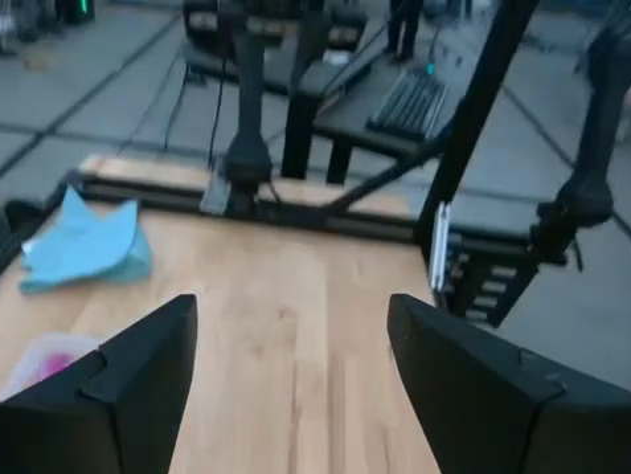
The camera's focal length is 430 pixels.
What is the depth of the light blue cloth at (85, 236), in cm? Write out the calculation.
Actual size ~ 18.4 cm
Endpoints: (34, 242), (140, 231)
Size in pixels = sqrt((140 - 34)**2 + (242 - 231)**2) = 107 px
Distance from the camera = focal length * actual size / size in pixels = 430 * 18.4 / 107 = 73.9 cm
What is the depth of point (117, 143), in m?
2.767
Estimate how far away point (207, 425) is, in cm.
53.5
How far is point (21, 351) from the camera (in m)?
0.593
